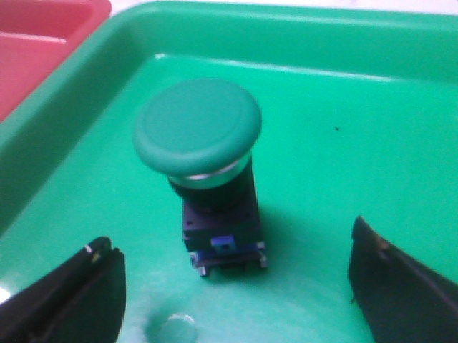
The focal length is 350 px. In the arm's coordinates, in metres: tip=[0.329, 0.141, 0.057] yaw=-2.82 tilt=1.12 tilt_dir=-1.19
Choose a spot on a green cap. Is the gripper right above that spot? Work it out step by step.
Green cap: pixel (201, 125)
Where the gripper would land: (247, 302)
Error right in the image: about -0.005 m
Error up in the image: about 0.021 m
Image right, in the arm's axes = (cos(yaw), sin(yaw)) = (cos(-2.82), sin(-2.82)) = (-0.949, -0.316)
Image up, in the arm's axes = (-sin(yaw), cos(yaw)) = (0.316, -0.949)
Move = error right * image right + error up * image up = -0.005 * (-0.949, -0.316) + 0.021 * (0.316, -0.949) = (0.011, -0.018) m
Target = tip + move = (0.329, 0.141) + (0.011, -0.018) = (0.340, 0.123) m
Distance to move = sqrt(0.011^2 + (-0.018)^2) = 0.021 m
Lined up (within 0.02 m)? 0.021 >= 0.02, so no
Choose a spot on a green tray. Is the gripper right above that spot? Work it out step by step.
Green tray: pixel (355, 88)
Where the gripper would land: (247, 302)
Error right in the image: about 0.070 m
Error up in the image: about 0.119 m
Image right, in the arm's axes = (cos(yaw), sin(yaw)) = (cos(-2.82), sin(-2.82)) = (-0.949, -0.316)
Image up, in the arm's axes = (-sin(yaw), cos(yaw)) = (0.316, -0.949)
Move = error right * image right + error up * image up = 0.070 * (-0.949, -0.316) + 0.119 * (0.316, -0.949) = (-0.029, -0.135) m
Target = tip + move = (0.329, 0.141) + (-0.029, -0.135) = (0.300, 0.006) m
Distance to move = sqrt((-0.029)^2 + (-0.135)^2) = 0.138 m
Lined up (within 0.02 m)? 0.138 >= 0.02, so no
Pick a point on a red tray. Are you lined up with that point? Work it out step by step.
Red tray: pixel (41, 31)
Where the gripper would land: (247, 302)
Error right in the image: about -0.164 m
Error up in the image: about 0.236 m
Image right, in the arm's axes = (cos(yaw), sin(yaw)) = (cos(-2.82), sin(-2.82)) = (-0.949, -0.316)
Image up, in the arm's axes = (-sin(yaw), cos(yaw)) = (0.316, -0.949)
Move = error right * image right + error up * image up = -0.164 * (-0.949, -0.316) + 0.236 * (0.316, -0.949) = (0.230, -0.172) m
Target = tip + move = (0.329, 0.141) + (0.230, -0.172) = (0.559, -0.031) m
Distance to move = sqrt(0.230^2 + (-0.172)^2) = 0.287 m
Lined up (within 0.02 m)? 0.287 >= 0.02, so no
